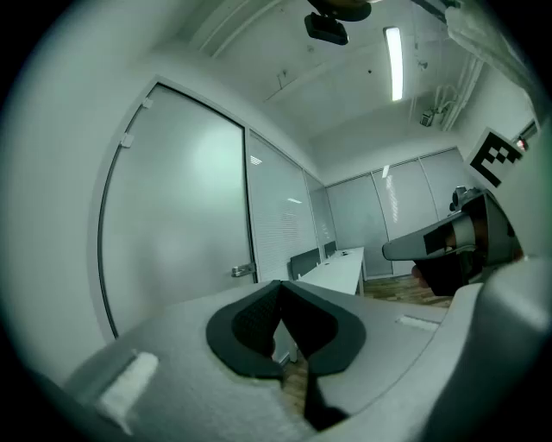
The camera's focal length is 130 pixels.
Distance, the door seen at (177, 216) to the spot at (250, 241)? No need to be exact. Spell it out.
Fifty-one centimetres
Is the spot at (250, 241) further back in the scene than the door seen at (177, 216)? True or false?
True
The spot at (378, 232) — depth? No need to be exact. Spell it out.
Two hundred eighteen centimetres
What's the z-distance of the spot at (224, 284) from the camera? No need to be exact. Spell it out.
Sixty-nine centimetres
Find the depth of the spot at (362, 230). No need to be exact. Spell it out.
Two hundred thirty-seven centimetres
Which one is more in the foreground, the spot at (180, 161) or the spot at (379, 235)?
The spot at (180, 161)
